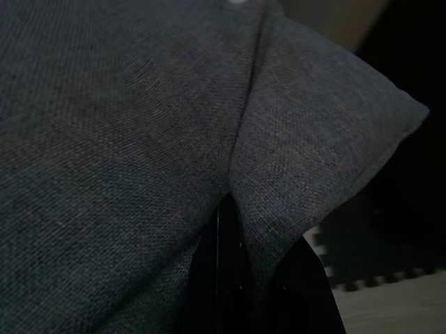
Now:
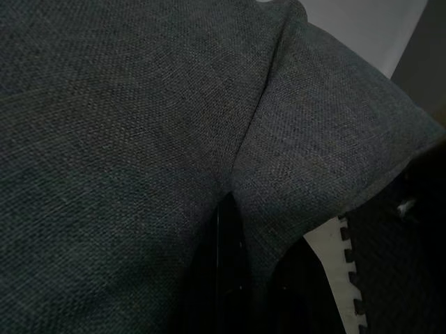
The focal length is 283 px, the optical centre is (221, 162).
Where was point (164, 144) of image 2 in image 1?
moved
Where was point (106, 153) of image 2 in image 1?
moved
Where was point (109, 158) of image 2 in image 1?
moved
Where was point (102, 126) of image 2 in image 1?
moved
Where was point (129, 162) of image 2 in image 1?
moved
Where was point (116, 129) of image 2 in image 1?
moved
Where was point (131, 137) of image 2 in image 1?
moved
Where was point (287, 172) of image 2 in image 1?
moved
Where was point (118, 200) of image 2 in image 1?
moved
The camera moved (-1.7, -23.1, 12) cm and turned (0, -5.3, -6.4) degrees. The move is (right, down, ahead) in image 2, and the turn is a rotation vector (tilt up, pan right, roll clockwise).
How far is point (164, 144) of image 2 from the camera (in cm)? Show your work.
Same point in image 1: it moved, so can't triangulate
Estimated depth ≈ 7.9 cm
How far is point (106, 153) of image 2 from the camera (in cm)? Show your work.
Same point in image 1: it moved, so can't triangulate
Estimated depth ≈ 6.8 cm
